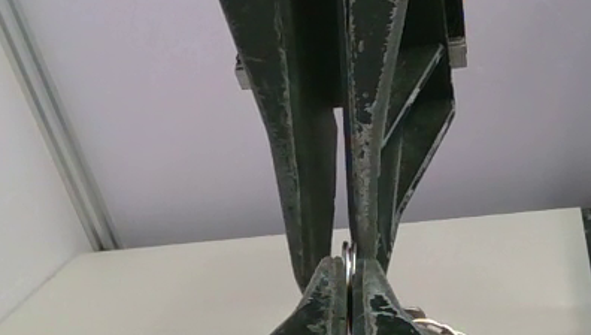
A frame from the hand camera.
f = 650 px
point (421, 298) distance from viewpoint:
62 centimetres
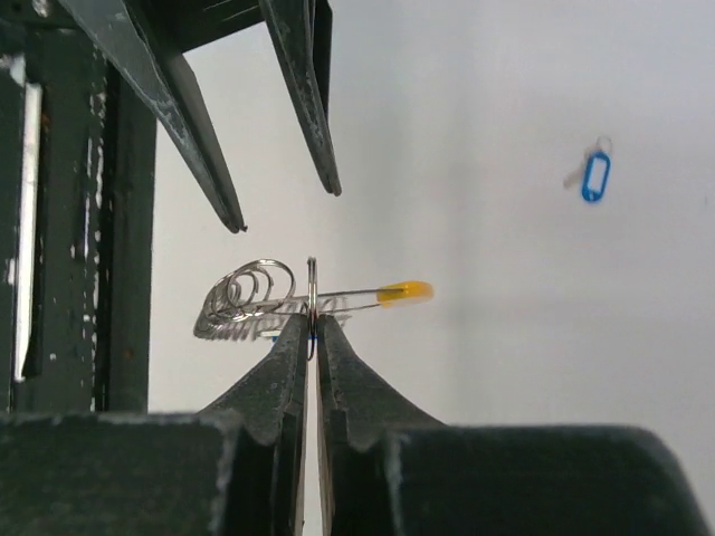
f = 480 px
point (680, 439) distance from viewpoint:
48 centimetres
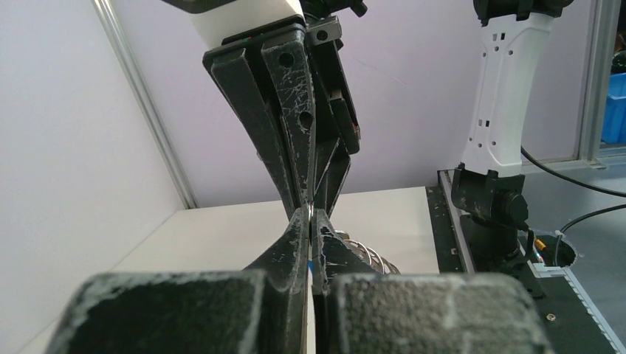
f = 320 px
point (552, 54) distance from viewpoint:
63 centimetres
